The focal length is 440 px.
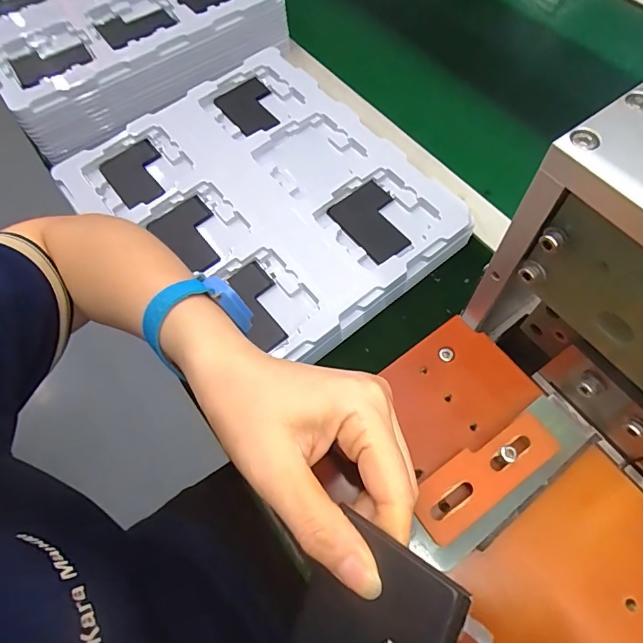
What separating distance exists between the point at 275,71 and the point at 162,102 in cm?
12.6

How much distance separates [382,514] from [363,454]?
0.023 metres

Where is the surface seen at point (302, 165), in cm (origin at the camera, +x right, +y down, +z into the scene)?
(-1.9, -15.4, 42.9)

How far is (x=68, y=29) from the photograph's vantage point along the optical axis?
485 millimetres

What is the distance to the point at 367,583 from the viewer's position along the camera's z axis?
0.164 meters

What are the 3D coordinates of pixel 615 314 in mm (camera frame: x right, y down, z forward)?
(116, -3, 171)

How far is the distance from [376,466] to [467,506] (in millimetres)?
71

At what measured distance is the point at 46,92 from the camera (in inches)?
18.08

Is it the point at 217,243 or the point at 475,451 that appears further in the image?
the point at 217,243

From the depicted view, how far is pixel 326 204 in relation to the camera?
0.404 meters

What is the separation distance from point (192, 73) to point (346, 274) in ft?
0.978

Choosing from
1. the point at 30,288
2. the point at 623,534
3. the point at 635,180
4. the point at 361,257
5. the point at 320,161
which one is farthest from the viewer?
the point at 320,161

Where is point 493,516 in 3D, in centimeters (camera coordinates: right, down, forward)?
(8.3, 9.3, 21.3)

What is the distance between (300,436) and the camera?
18.4 cm

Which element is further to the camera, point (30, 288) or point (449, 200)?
point (449, 200)

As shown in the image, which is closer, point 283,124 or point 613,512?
point 613,512

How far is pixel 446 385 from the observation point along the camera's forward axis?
0.251 metres

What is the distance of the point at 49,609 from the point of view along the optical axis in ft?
0.682

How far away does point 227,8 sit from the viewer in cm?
47.5

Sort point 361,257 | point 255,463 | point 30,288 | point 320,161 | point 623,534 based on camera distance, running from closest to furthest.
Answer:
point 255,463, point 623,534, point 30,288, point 361,257, point 320,161

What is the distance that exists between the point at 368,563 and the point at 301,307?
22.7 cm

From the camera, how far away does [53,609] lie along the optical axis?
0.209 metres

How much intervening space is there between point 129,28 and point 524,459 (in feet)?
1.871
